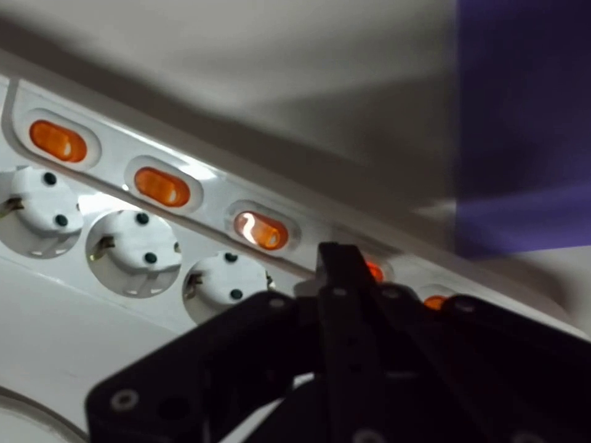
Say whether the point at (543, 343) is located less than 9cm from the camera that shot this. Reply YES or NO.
NO
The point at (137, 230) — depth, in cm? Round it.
About 19cm
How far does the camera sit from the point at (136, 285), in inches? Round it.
About 8in
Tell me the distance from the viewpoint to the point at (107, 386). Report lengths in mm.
About 87mm
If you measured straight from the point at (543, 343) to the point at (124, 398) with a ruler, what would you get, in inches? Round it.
About 4in
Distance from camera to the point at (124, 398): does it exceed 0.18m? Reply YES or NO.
NO
